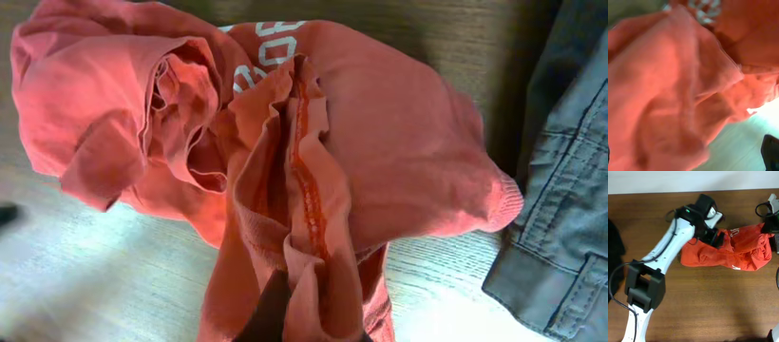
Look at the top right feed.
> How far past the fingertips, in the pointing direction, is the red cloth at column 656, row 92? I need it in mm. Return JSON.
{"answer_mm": 76}
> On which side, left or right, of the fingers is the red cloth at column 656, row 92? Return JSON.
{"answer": "left"}
